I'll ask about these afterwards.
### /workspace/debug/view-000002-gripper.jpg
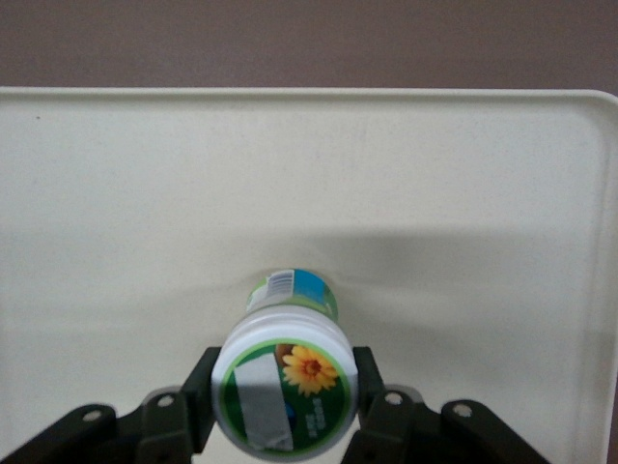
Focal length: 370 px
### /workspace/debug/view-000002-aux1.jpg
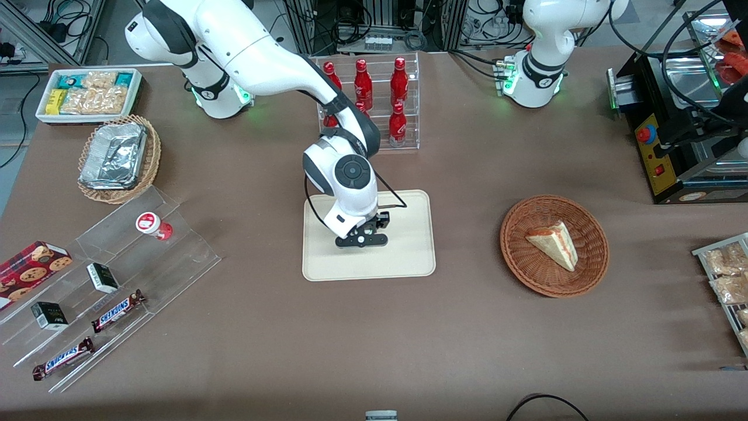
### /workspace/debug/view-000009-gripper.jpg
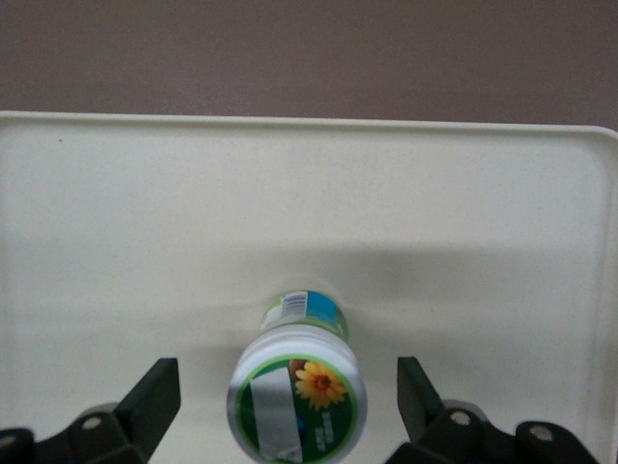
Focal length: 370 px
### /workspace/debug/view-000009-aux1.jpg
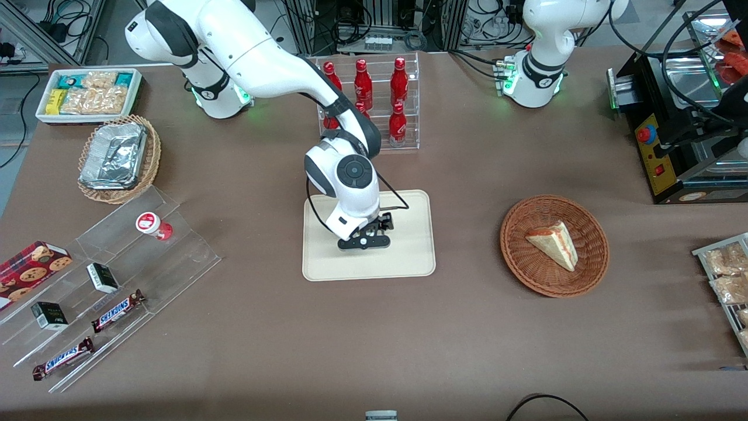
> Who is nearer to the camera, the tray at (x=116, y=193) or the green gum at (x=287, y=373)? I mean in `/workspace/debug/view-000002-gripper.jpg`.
green gum
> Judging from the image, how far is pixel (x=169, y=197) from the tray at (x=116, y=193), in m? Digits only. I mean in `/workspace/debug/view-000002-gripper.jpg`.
0.030
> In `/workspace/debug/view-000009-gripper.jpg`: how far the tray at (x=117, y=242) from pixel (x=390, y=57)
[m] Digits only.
0.189
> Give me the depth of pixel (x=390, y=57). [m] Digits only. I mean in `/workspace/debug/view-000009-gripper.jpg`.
0.207
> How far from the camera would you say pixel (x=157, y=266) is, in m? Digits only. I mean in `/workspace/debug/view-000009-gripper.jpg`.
0.217
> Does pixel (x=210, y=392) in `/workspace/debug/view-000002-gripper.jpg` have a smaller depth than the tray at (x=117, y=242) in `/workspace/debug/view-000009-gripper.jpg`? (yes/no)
Yes
